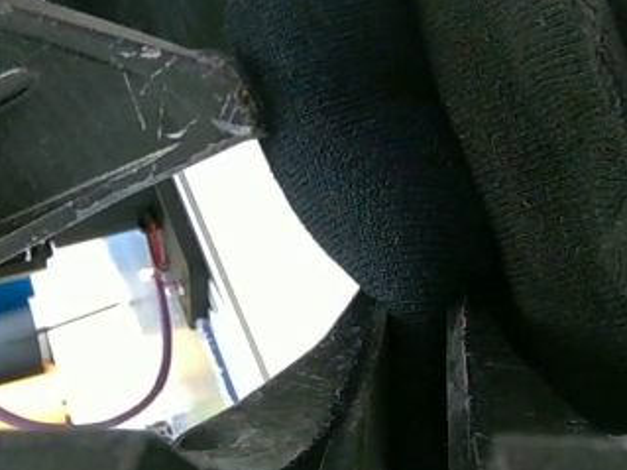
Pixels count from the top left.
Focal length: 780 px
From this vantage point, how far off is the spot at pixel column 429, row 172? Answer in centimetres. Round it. 12 cm
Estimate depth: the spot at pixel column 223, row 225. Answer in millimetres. 379 mm
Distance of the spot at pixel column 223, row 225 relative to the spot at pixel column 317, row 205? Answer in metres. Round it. 0.25 m
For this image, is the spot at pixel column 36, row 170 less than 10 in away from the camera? yes
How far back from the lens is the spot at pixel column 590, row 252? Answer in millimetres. 101 mm
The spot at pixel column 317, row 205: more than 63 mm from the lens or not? yes
